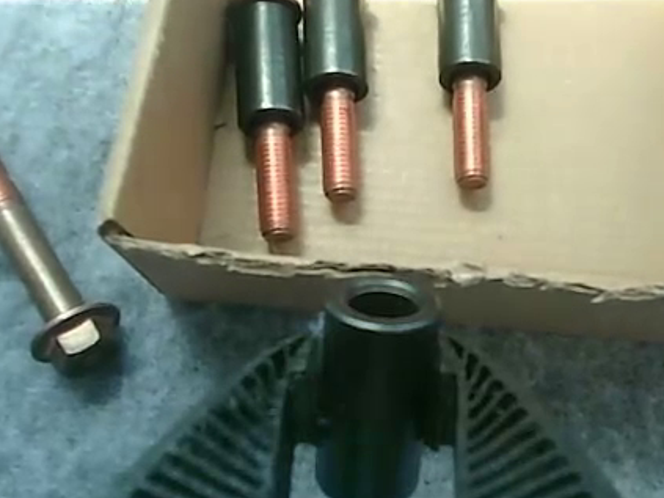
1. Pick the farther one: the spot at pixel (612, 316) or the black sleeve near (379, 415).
The spot at pixel (612, 316).
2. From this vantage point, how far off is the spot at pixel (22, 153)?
Around 0.204 meters.
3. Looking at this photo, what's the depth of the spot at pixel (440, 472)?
Around 0.172 meters.
